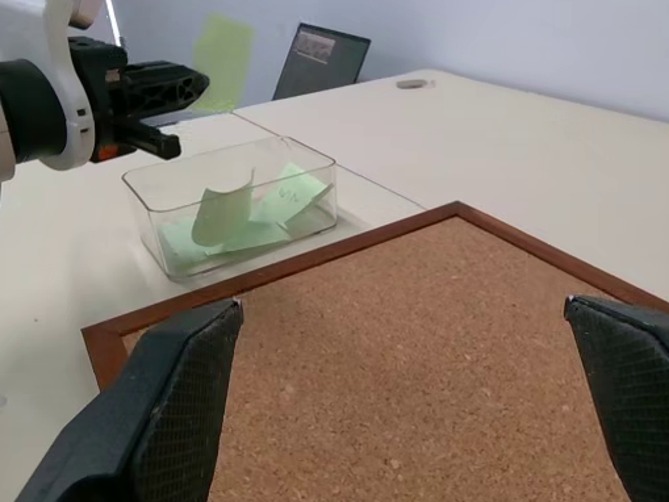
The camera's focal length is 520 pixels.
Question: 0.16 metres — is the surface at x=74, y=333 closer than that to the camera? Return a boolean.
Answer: false

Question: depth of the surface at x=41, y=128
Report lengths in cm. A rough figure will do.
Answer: ~26 centimetres

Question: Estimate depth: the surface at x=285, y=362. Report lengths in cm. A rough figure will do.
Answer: ~27 centimetres

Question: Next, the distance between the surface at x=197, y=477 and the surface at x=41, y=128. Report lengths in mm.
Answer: ~245 millimetres

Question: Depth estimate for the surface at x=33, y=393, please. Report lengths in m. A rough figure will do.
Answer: ~0.28 metres

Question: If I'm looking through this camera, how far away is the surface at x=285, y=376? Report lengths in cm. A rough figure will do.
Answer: ~26 centimetres

